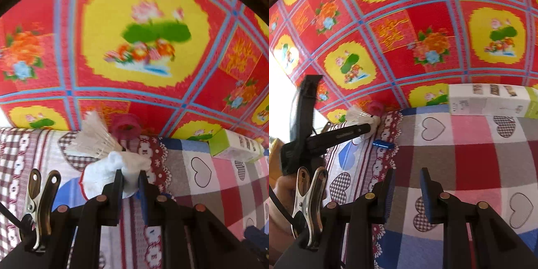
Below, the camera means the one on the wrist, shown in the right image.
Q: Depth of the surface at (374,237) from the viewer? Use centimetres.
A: approx. 16.0 centimetres
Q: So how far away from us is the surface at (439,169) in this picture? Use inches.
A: approx. 7.7 inches
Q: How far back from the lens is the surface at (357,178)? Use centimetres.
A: approx. 24.4 centimetres
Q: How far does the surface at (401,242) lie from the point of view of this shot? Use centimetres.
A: approx. 14.3 centimetres
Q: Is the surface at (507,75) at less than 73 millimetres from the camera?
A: no
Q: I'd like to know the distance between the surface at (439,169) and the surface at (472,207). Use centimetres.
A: approx. 13.5 centimetres
